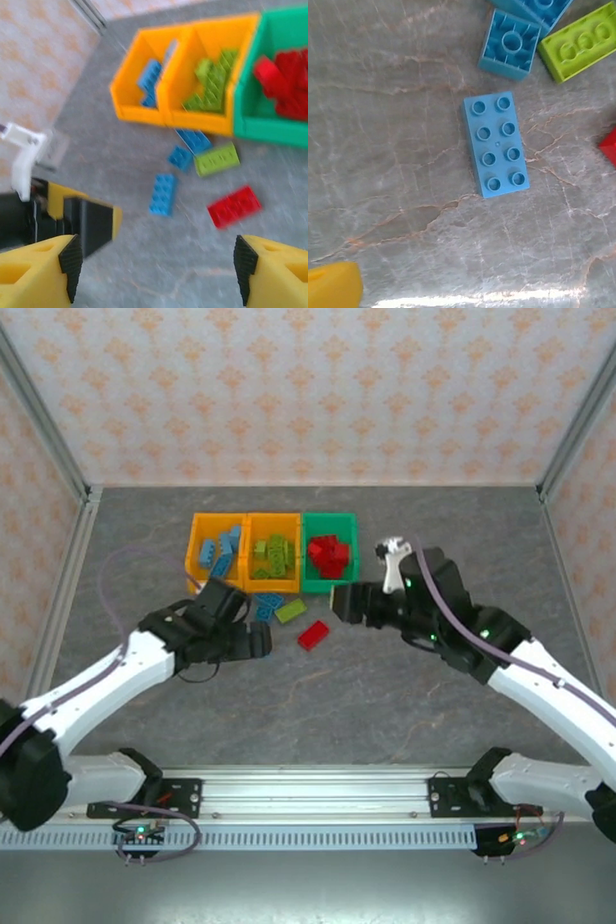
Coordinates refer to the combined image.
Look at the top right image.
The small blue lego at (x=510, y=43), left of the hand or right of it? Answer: Right, judging by the image.
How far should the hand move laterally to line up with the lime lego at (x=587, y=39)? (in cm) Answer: It's 6.7 cm right.
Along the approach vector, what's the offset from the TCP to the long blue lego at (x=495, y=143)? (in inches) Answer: Estimated 3.9 in.
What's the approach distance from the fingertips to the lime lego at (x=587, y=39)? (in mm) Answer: 156 mm in the pointing direction.
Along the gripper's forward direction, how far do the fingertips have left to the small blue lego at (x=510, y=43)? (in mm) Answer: Approximately 131 mm.
